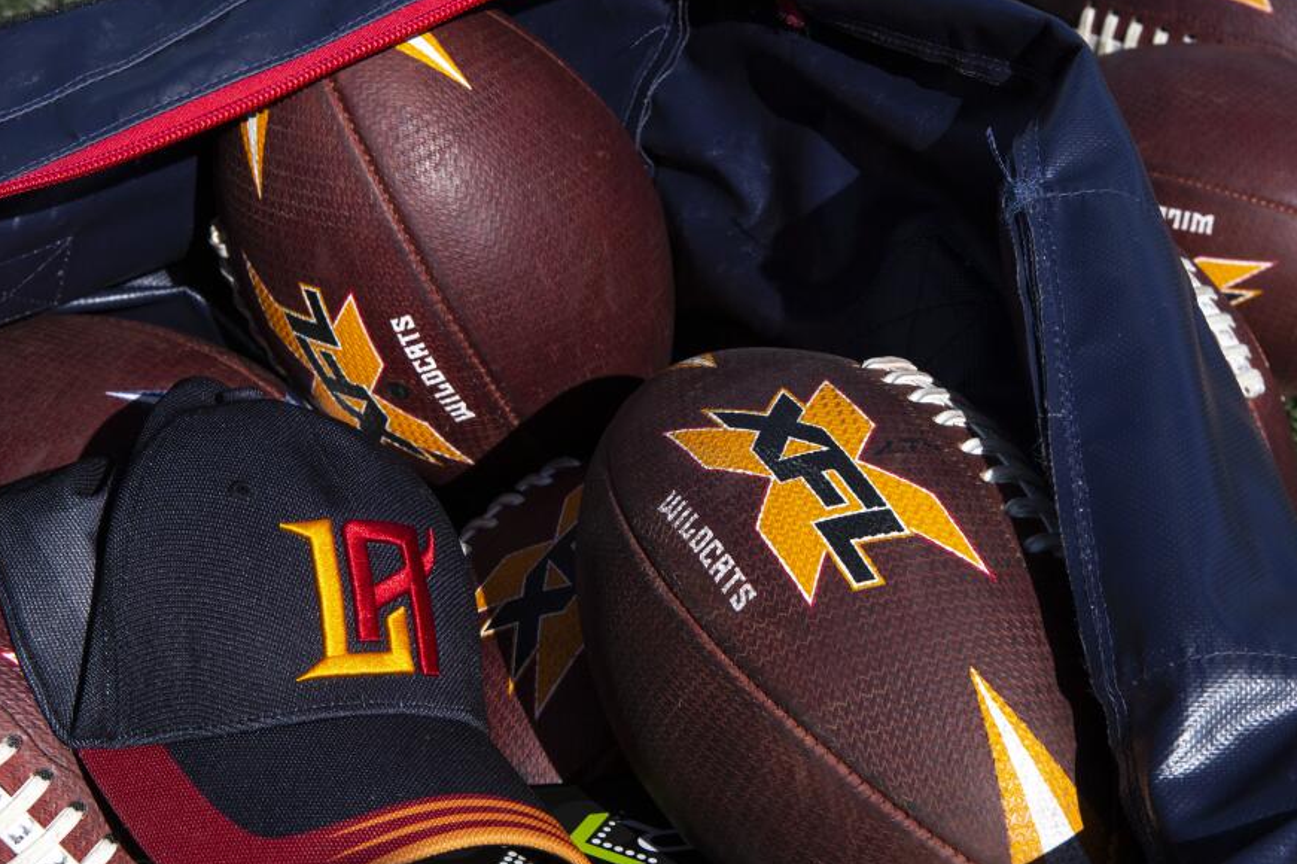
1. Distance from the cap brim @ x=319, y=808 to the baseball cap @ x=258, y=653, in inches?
around 2.5 inches
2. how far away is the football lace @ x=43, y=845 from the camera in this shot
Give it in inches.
around 35.2 inches
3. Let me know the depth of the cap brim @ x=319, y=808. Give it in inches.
around 35.0 inches
